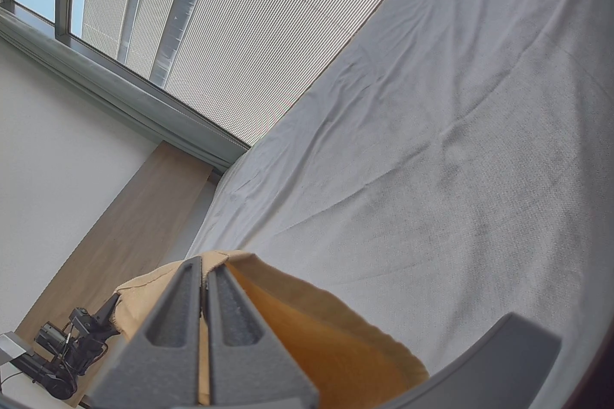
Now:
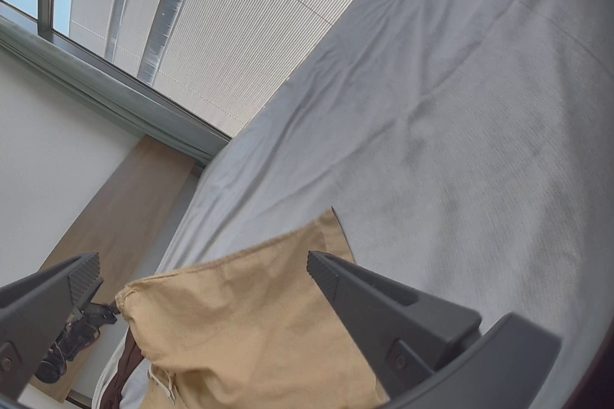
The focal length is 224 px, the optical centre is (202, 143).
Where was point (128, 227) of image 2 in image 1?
[145, 234]
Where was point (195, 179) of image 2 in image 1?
[212, 187]
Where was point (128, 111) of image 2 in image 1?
[146, 117]
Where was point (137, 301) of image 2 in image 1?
moved
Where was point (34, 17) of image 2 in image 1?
[51, 21]
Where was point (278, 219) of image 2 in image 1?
[311, 235]
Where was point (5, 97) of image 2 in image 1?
[22, 100]
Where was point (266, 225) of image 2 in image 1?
[298, 240]
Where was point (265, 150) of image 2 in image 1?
[290, 162]
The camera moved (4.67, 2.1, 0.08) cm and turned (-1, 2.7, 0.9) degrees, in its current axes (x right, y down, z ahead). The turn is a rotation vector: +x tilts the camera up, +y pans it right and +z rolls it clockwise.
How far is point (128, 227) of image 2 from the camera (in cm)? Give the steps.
Match in image 1: (145, 234)
Lens distortion: small
With the camera's turn undone = (145, 234) rotated by (1, -2.7, -0.9) degrees = (135, 232)
Parallax in x = 135 - 128 = 7 px, too small to triangulate
Depth by eye ≈ 109.1 cm
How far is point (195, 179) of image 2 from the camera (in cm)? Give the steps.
Match in image 1: (212, 187)
Lens distortion: small
With the camera's turn undone = (212, 187) rotated by (1, -2.7, -0.9) degrees = (202, 183)
Parallax in x = 202 - 195 = 7 px, too small to triangulate
Depth by eye ≈ 144.5 cm
